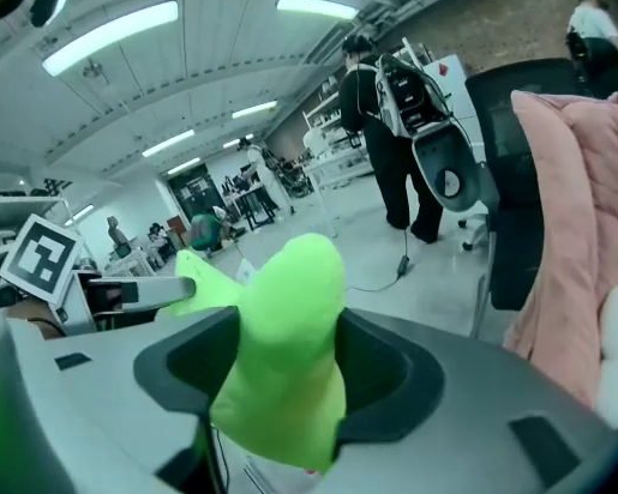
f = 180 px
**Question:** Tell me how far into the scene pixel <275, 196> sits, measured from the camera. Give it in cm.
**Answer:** 326cm

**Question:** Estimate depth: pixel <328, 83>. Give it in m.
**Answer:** 3.05m

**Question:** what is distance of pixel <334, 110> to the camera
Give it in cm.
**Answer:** 361cm

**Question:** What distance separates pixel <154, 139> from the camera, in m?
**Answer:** 3.00m

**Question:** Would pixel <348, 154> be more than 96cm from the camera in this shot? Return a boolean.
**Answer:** true

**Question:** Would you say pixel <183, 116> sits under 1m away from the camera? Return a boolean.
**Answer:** false

